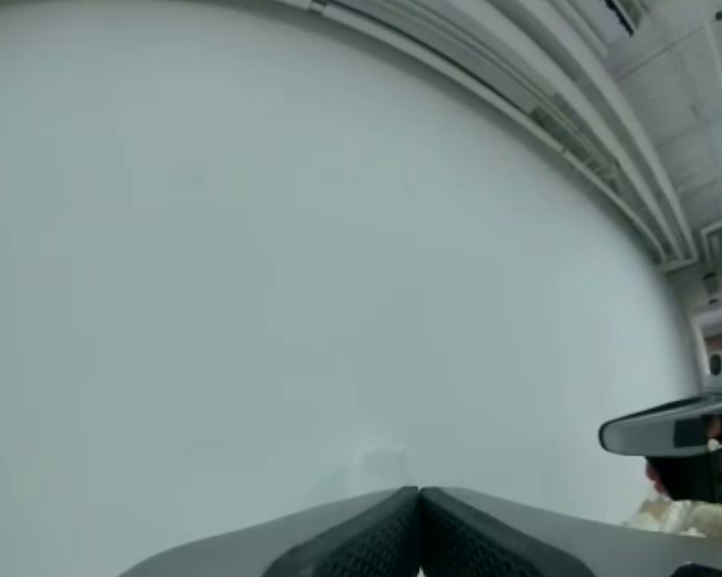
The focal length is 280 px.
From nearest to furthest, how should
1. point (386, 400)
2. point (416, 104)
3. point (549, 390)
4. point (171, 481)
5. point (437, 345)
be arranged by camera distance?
point (171, 481) → point (386, 400) → point (437, 345) → point (549, 390) → point (416, 104)

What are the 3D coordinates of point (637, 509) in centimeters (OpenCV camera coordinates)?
(115.4, 89.0, 62.0)

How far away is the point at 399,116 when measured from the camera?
2.783ft

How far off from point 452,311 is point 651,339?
1868mm

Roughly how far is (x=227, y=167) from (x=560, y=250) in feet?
3.738

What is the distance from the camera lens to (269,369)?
40.3 centimetres

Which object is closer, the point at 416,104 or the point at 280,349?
the point at 280,349

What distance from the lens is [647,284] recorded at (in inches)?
66.60

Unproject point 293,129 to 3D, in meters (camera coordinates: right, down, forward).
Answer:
(-0.156, -0.360, 0.632)

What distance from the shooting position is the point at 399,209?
2.173 ft

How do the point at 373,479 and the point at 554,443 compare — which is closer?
the point at 373,479

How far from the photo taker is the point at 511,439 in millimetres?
519

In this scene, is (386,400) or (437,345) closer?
(386,400)

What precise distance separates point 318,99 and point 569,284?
1.036m

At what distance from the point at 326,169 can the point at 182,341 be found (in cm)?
44.1

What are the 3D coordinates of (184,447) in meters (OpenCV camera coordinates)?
(-0.238, 0.193, 0.313)

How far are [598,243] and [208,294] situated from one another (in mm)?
1804

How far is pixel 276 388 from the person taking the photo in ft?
1.297

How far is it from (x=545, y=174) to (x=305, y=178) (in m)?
1.290

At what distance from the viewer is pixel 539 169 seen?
1.260 meters

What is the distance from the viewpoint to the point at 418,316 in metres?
0.554

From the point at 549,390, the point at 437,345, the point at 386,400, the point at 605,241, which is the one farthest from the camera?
the point at 605,241

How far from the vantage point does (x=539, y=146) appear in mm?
1445
